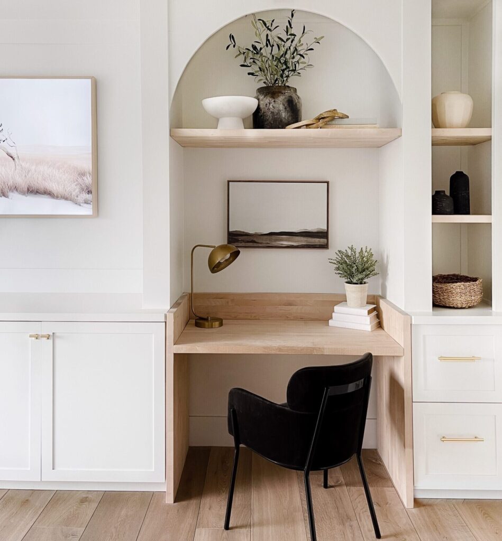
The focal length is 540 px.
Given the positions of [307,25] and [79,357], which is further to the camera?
[307,25]

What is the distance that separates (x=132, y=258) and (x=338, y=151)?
1297mm

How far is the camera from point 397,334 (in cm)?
248

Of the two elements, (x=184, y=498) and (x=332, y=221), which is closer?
(x=184, y=498)

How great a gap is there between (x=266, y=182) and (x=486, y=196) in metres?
1.15

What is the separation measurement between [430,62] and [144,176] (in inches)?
56.5

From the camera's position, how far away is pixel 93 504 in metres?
2.42

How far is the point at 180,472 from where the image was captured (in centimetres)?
268

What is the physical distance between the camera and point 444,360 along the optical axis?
2.39 meters

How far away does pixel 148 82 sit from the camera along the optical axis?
254 centimetres

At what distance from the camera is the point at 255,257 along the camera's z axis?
3.06m

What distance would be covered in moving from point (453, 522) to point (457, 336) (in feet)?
2.59

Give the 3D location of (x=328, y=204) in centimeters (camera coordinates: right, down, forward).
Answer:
(43, -37, 301)

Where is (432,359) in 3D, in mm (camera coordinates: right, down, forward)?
(811, 398, 2398)

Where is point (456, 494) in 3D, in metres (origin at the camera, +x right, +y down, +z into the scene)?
(0.95, 1.03, 2.47)

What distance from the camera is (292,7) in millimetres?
2541

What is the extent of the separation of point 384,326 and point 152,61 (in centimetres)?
173

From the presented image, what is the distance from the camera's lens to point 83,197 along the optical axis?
2945mm

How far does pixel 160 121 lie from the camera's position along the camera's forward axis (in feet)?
8.35

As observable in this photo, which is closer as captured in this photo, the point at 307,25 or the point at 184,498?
the point at 184,498

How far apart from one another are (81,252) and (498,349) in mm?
2187
